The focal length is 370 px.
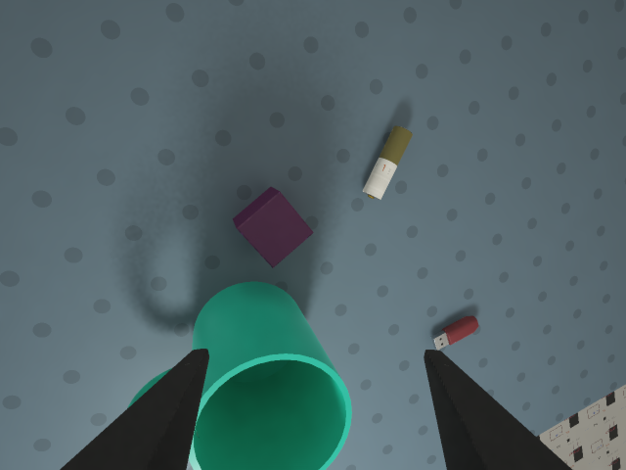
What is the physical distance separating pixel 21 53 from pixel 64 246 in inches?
4.16

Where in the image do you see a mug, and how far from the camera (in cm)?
[265,396], 25.3 cm

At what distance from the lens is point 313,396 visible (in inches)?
8.91

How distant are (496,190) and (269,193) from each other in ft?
0.614

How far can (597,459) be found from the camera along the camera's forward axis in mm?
1528

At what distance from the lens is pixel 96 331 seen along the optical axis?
23.6cm

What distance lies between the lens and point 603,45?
0.296 m

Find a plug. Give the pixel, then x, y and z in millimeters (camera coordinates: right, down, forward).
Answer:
(455, 332), at (117, 80, 305)

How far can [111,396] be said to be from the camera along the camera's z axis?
248 millimetres

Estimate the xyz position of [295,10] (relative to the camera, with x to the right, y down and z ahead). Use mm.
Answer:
(-11, -138, 228)

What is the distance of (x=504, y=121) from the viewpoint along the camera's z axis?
11.25 inches

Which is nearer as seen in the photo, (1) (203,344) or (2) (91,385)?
(1) (203,344)

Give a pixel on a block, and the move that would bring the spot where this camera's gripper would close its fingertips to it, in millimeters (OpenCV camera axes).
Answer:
(272, 226), offset (-25, -39, 113)

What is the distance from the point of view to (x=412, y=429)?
32.8cm

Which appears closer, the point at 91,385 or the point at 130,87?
the point at 130,87

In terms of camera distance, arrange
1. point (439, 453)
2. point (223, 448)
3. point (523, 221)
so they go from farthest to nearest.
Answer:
point (439, 453) > point (523, 221) > point (223, 448)

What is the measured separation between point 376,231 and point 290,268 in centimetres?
7.0

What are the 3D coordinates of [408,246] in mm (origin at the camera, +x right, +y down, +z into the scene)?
(74, 9, 286)

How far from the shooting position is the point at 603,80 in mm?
304

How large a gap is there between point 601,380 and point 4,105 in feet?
1.799

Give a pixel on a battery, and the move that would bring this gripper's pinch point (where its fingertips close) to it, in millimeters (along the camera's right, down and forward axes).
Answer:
(387,163), offset (50, -83, 145)
